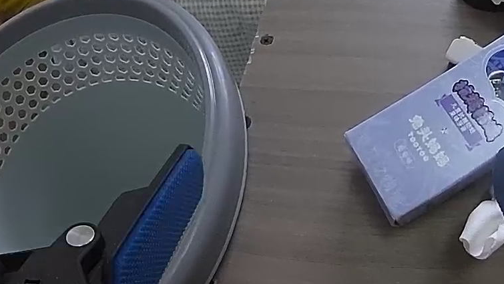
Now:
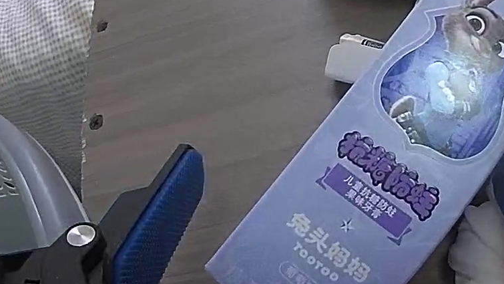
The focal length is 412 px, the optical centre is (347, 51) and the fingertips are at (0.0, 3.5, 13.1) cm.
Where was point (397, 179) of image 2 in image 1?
[481, 113]
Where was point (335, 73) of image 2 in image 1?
[451, 57]
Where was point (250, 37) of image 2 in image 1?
[396, 18]
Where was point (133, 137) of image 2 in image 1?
[293, 57]
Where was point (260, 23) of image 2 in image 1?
[405, 12]
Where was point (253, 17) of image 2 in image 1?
[401, 6]
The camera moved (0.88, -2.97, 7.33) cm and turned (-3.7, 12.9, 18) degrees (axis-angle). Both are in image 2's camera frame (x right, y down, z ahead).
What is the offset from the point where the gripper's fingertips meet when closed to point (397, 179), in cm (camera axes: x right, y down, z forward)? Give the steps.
Match in image 1: (481, 113)
Lens distortion: small
Corrected for the turn = (481, 113) rotated by (3.7, -12.9, -18) degrees = (393, 56)
Disparity in y = 56 - 179 = -123 px
Pixels from centre = 56 - 51 = 5 px
Depth = (focal length * move down - pixels from centre * move ahead) / disparity = (412 * (-2.97) - 5 * 7.33) / (-123) = (-1223.64 - 36.65) / (-123) = -1260.29 / (-123) = 10.2 cm
Right of the camera = (x - centre x) * depth / focal length = (397 - 347) * 10.2 / 412 = 1.2 cm
Down from the camera = (y - centre y) * depth / focal length = (179 - 51) * 10.2 / 412 = 3.2 cm
From the fingertips = (right, down, depth) - fingertips = (1.2, 3.2, 10.2) - (0.0, 3.5, 13.1) = (1.2, -0.3, -2.9) cm
Would the fingertips close on that exact spot? maybe
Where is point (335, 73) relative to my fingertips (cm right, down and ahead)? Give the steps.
Match in image 1: (451, 57)
Lens distortion: small
Corrected for the turn = (451, 57) rotated by (3.7, -12.9, -18) degrees = (350, 14)
Disparity in y = 14 - 73 = -59 px
Pixels from centre = 14 - 51 = -37 px
Depth = (focal length * move down - pixels from centre * move ahead) / disparity = (412 * (-2.97) - (-37) * 7.33) / (-59) = (-1223.64 - (-271.21)) / (-59) = -952.43 / (-59) = 16.1 cm
Right of the camera = (x - centre x) * depth / focal length = (335 - 347) * 16.1 / 412 = -0.5 cm
Down from the camera = (y - centre y) * depth / focal length = (73 - 51) * 16.1 / 412 = 0.9 cm
From the fingertips = (right, down, depth) - fingertips = (-0.5, 0.9, 16.1) - (0.0, 3.5, 13.1) = (-0.5, -2.6, 3.0) cm
Would the fingertips close on that exact spot? no
